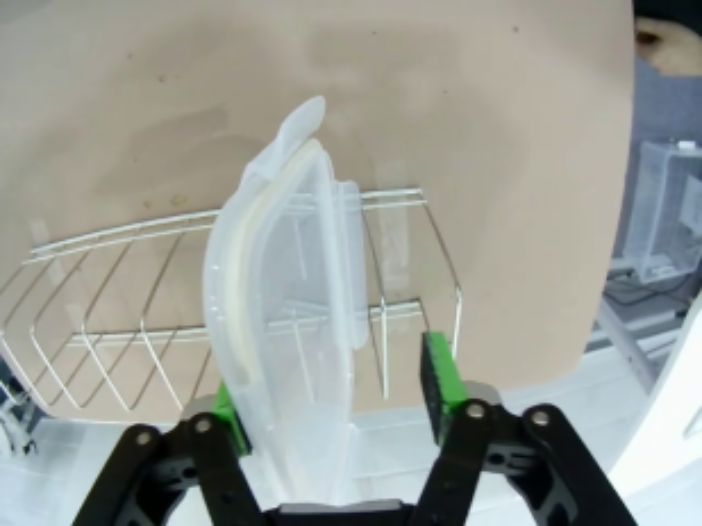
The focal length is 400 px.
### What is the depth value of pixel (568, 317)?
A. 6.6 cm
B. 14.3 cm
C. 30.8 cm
C

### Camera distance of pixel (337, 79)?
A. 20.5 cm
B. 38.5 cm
A

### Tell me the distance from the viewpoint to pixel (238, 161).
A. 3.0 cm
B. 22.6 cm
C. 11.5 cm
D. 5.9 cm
B

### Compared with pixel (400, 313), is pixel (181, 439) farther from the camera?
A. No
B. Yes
A

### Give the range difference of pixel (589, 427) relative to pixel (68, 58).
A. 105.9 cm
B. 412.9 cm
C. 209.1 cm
A

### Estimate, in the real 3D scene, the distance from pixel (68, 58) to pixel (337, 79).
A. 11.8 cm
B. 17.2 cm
B

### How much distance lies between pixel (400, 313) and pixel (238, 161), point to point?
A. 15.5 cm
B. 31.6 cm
A

